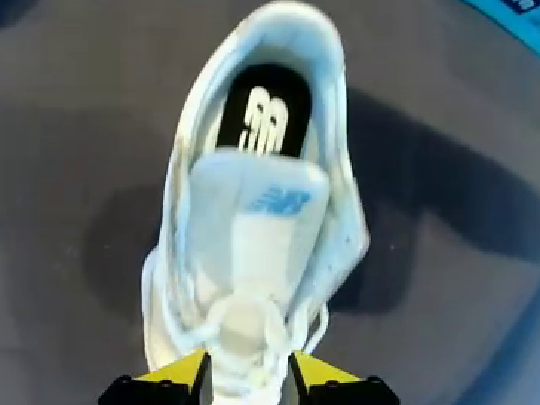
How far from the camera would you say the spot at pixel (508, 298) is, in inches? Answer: 12.0 in.
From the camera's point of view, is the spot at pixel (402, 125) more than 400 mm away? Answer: No.
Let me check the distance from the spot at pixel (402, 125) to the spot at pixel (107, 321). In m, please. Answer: 0.307 m.
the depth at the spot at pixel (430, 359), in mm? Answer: 275 mm.
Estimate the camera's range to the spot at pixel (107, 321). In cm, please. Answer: 21.0 cm.
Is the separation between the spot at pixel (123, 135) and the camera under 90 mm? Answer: No.
